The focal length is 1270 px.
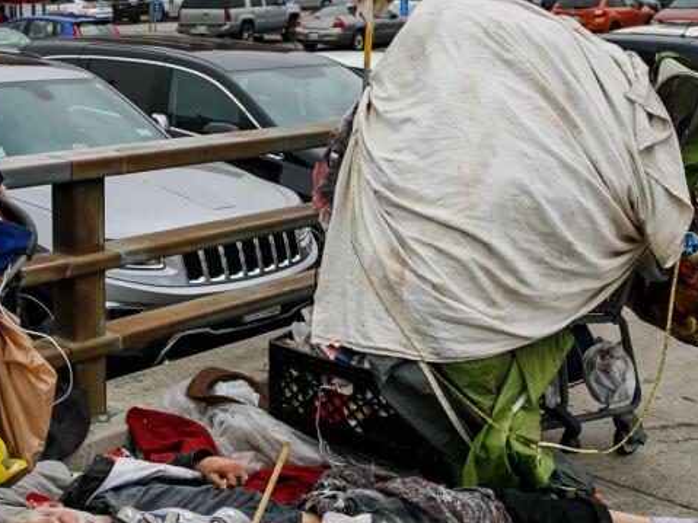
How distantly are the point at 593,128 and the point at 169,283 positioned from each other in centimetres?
272

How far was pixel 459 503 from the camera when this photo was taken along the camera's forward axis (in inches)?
162

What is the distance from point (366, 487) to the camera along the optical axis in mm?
4294

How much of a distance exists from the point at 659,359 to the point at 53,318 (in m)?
3.39

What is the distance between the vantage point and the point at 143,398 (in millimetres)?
5408

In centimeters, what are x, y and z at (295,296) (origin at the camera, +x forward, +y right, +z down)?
(642, -28, 17)

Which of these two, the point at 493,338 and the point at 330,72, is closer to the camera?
the point at 493,338

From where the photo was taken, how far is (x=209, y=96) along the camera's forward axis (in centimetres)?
957

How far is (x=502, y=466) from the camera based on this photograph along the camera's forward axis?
4492 millimetres

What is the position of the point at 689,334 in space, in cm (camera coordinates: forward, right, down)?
(553, 138, 29)

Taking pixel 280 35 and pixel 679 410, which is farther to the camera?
pixel 280 35

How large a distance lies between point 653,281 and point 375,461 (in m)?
1.41

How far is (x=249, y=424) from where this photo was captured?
15.9 ft

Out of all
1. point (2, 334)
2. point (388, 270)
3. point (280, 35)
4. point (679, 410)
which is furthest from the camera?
point (280, 35)

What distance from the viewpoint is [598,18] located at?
42.7 metres

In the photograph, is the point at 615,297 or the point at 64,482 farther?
the point at 615,297

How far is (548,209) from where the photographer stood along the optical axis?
4.68 m

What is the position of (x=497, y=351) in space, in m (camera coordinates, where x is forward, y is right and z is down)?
(4.55, 0.50, 0.31)

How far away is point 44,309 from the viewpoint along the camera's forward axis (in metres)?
5.87

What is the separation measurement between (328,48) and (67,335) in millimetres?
39506

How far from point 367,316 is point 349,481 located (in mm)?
593

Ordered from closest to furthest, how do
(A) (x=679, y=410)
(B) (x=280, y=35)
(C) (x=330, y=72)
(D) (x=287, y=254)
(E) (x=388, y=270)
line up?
(E) (x=388, y=270), (A) (x=679, y=410), (D) (x=287, y=254), (C) (x=330, y=72), (B) (x=280, y=35)

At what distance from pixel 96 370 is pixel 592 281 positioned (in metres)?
1.93
